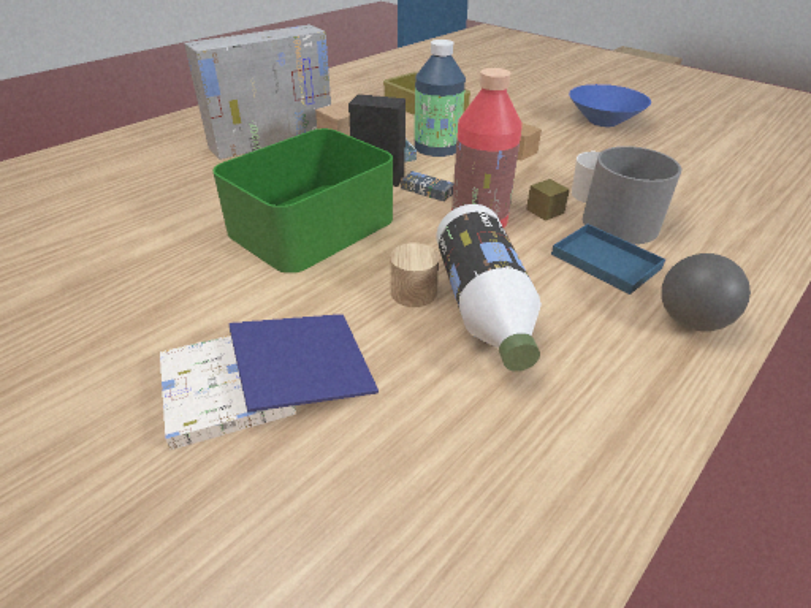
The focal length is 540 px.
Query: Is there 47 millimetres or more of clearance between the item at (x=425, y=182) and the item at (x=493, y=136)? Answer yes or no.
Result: No.
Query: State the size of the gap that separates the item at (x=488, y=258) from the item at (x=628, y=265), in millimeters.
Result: 64 millimetres.
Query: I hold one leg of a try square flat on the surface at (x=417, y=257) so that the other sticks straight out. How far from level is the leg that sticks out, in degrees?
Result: 90°.
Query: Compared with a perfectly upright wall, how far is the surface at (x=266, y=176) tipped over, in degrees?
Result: 0°.
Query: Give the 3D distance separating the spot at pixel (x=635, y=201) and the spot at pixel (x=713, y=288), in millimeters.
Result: 158 millimetres.
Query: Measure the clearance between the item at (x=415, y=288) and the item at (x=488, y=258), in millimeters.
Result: 7 millimetres.
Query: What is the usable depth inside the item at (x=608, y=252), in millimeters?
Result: 11 millimetres.
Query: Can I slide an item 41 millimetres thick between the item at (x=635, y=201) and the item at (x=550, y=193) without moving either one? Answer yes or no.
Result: No.
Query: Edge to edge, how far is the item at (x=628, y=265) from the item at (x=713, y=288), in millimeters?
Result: 29 millimetres.
